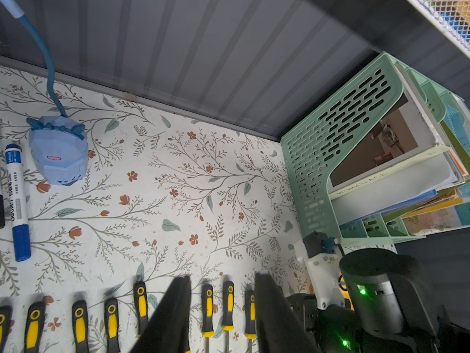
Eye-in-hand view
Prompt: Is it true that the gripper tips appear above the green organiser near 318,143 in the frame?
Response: No.

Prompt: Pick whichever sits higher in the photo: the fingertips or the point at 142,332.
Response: The fingertips are higher in the photo.

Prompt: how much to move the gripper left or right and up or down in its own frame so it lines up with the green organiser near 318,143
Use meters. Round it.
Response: It's 0.21 meters right and 0.10 meters down in the gripper's frame.

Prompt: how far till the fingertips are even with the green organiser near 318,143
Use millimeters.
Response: 374 millimeters in the pointing direction.

